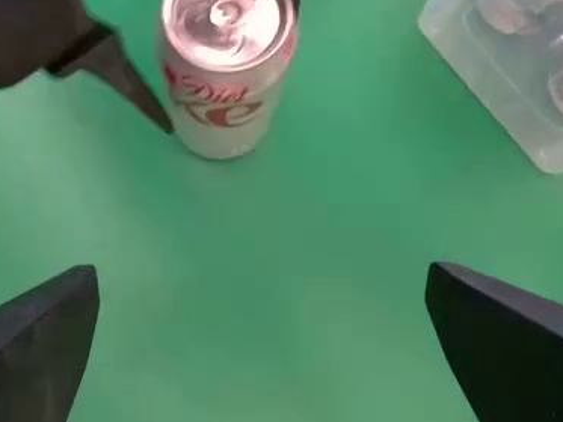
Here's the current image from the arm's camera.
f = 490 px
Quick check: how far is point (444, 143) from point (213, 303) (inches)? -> 7.3 in
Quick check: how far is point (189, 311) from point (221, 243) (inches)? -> 1.8 in
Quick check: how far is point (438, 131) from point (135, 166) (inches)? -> 8.0 in
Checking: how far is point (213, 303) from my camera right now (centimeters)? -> 29.7 cm
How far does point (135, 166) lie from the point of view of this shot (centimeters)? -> 30.3 cm
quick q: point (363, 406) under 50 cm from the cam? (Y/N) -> Y
